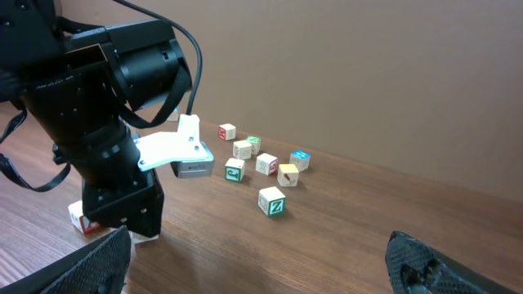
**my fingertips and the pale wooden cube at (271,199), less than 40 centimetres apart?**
Yes

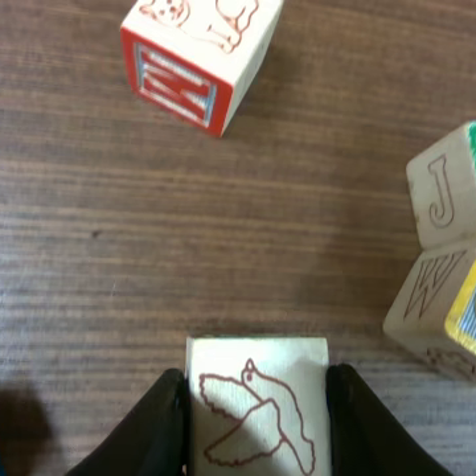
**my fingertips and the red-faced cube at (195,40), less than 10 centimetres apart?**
Yes

